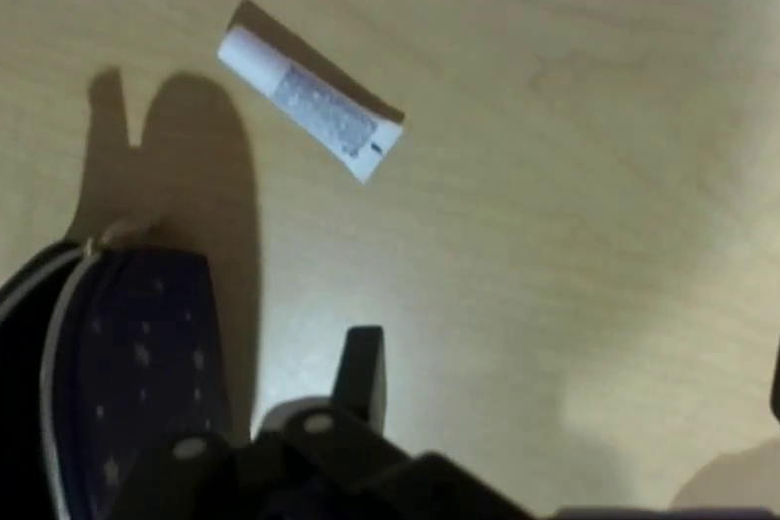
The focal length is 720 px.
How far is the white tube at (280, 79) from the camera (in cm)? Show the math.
Physical size ≈ 6.9 cm
Opposite edges: (224, 38), (384, 156)
Size in pixels = √((384 - 224)² + (156 - 38)²) = 199 px
Distance from the camera = focal length × physical size / size in pixels = 720 × 6.9 / 199 = 25.0 cm
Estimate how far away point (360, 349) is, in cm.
14.3
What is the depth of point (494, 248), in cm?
29.7
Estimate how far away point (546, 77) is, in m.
0.27
